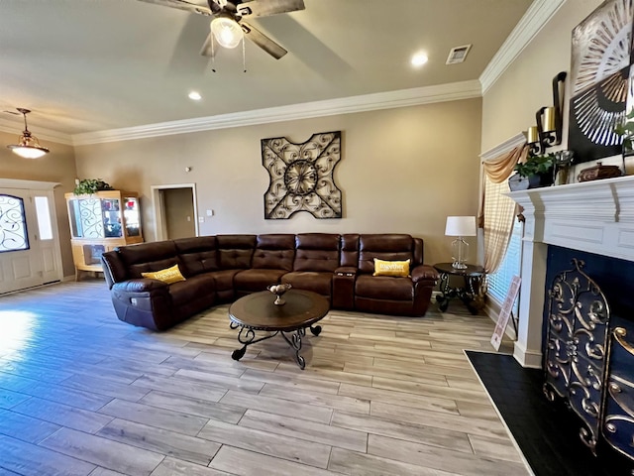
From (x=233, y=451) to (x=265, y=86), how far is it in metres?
4.03

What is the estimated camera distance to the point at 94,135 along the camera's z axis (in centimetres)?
558

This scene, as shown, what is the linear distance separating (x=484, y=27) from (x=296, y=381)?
147 inches

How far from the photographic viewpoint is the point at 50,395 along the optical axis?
204 cm

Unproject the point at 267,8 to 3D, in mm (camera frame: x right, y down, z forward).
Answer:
(-358, -1674, 1845)

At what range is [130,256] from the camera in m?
3.50

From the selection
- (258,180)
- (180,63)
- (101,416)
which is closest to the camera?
(101,416)

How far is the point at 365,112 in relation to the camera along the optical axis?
163 inches

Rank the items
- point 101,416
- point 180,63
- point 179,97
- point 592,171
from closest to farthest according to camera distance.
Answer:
point 592,171 < point 101,416 < point 180,63 < point 179,97

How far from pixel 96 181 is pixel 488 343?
7.22 meters

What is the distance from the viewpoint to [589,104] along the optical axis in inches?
66.8

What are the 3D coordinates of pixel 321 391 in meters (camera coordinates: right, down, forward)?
(0.04, 1.22, 2.02)

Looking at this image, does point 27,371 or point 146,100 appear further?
point 146,100

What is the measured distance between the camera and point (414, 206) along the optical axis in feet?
13.4

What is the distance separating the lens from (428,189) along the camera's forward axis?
400 centimetres

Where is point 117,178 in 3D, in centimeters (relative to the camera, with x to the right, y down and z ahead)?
(-448, -132, 567)

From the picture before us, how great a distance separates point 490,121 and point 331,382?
376 cm

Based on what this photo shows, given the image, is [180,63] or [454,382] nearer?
[454,382]

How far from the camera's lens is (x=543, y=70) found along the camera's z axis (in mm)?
2232

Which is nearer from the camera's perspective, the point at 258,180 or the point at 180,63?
the point at 180,63

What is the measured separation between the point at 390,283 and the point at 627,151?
2383mm

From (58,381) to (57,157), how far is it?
5630mm

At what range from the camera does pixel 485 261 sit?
3381mm
